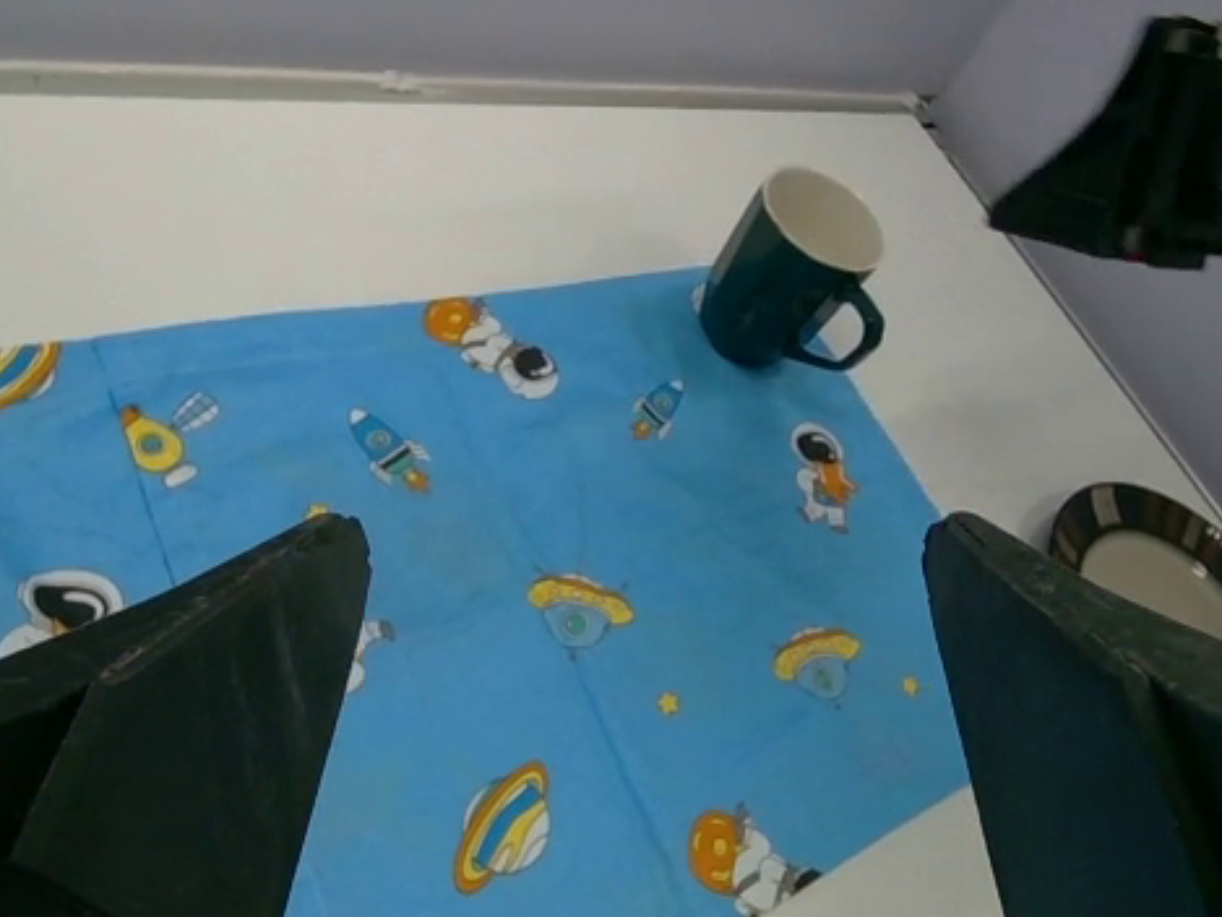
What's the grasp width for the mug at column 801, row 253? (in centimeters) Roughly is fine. I'd put it at 10 centimeters.
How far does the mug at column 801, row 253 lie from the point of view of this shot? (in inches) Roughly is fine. Around 22 inches.
